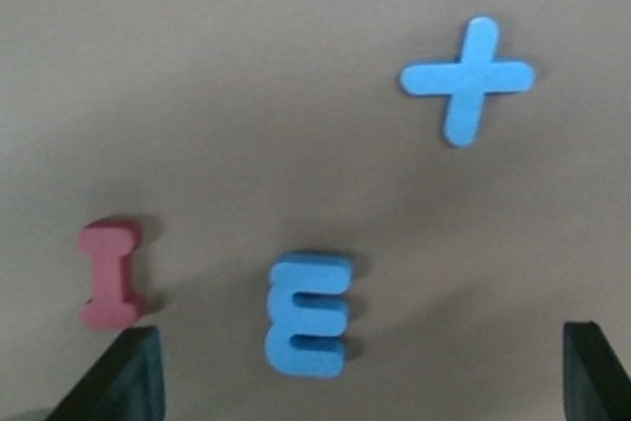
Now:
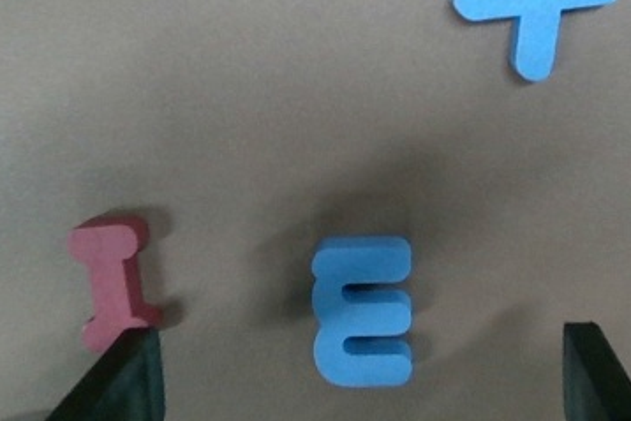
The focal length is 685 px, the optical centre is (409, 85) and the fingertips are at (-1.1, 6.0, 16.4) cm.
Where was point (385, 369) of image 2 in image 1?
[321, 362]
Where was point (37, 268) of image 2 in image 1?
[48, 257]
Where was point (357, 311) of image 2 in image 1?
[303, 315]
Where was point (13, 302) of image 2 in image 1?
[24, 282]
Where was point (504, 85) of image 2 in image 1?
[436, 147]
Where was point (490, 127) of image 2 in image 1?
[423, 178]
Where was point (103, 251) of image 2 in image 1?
[104, 247]
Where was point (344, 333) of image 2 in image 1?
[291, 331]
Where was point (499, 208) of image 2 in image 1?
[426, 242]
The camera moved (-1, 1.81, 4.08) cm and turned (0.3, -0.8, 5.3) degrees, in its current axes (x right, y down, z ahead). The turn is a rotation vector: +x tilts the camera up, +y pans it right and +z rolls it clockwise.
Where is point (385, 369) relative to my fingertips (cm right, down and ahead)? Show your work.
In image 1: (321, 362)
Lens distortion: small
With the camera's turn undone = (321, 362) rotated by (-0.3, 0.8, -5.3) degrees = (357, 372)
Shift in x = 357 - 385 = -28 px
Pixels from centre = 357 - 409 = -52 px
Depth = (focal length · move right - pixels from centre · move ahead) / shift = (685 · (-1) - (-52) · 4.08) / (-28) = (-685 - (-212.16)) / (-28) = -472.84 / (-28) = 16.9 cm
Right of the camera = (x - centre x) · depth / focal length = (385 - 409) · 16.9 / 685 = -0.6 cm
Down from the camera = (y - centre y) · depth / focal length = (369 - 85) · 16.9 / 685 = 7.0 cm
From the fingertips = (right, down, depth) - fingertips = (-0.6, 7.0, 16.9) - (-1.1, 6.0, 16.4) = (0.5, 1.0, 0.5) cm
If I closed now, would that point be between the fingertips? maybe
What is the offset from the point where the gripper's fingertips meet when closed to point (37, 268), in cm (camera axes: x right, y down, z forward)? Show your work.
In image 1: (48, 257)
Lens distortion: small
With the camera's turn undone = (48, 257) rotated by (-0.3, 0.8, -5.3) degrees = (77, 292)
Shift in x = 77 - 37 = 40 px
Pixels from centre = 77 - 409 = -332 px
Depth = (focal length · move right - pixels from centre · move ahead) / shift = (685 · (-1) - (-332) · 4.08) / 40 = (-685 - (-1354.56)) / 40 = 669.56 / 40 = 16.7 cm
Right of the camera = (x - centre x) · depth / focal length = (37 - 409) · 16.7 / 685 = -9.1 cm
Down from the camera = (y - centre y) · depth / focal length = (268 - 85) · 16.7 / 685 = 4.5 cm
From the fingertips = (right, down, depth) - fingertips = (-9.1, 4.5, 16.7) - (-1.1, 6.0, 16.4) = (-8.0, -1.5, 0.3) cm
If I closed now, would that point be between the fingertips? no
